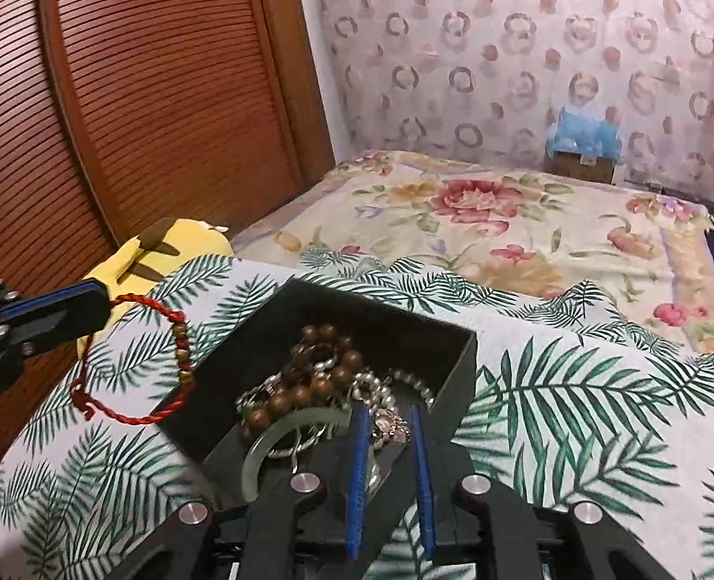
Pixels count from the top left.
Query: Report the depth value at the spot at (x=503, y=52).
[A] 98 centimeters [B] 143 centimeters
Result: [B] 143 centimeters
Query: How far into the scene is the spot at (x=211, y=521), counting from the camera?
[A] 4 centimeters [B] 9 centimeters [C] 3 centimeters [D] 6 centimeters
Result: [D] 6 centimeters
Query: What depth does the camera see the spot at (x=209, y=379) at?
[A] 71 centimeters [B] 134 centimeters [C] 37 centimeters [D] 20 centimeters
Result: [D] 20 centimeters
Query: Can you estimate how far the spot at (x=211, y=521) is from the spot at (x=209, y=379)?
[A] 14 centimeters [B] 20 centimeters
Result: [A] 14 centimeters
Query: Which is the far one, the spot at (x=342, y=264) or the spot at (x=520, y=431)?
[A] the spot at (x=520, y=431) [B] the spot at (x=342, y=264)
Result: [B] the spot at (x=342, y=264)
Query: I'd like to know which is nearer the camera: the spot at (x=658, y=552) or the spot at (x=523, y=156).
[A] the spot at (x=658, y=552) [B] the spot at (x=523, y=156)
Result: [A] the spot at (x=658, y=552)
